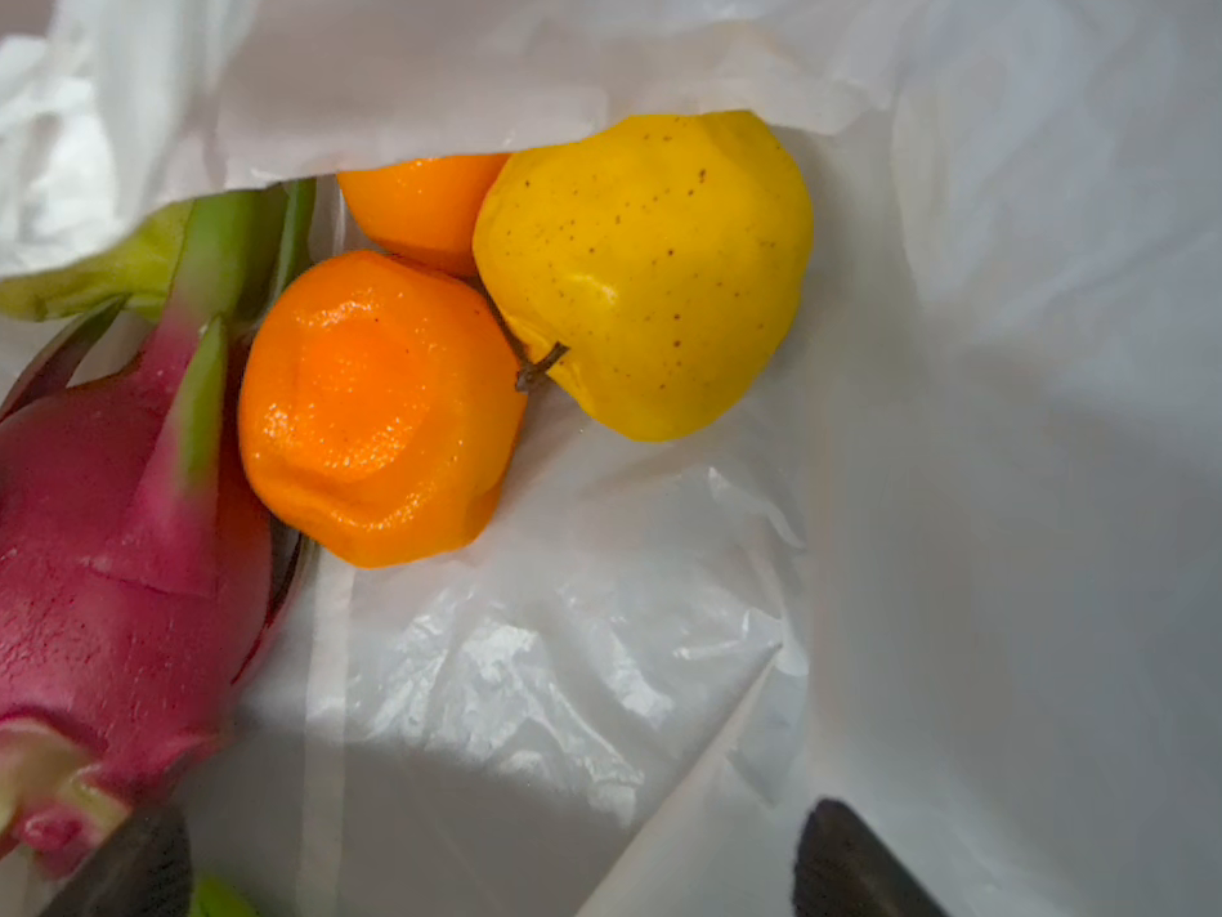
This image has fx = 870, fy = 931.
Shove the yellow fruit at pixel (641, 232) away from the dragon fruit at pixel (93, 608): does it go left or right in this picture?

right

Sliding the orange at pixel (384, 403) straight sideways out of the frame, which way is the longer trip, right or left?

right

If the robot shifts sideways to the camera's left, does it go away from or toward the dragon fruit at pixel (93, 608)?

toward

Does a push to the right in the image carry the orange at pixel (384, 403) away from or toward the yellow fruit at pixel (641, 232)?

toward

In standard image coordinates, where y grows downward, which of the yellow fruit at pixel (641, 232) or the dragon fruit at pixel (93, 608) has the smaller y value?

the yellow fruit

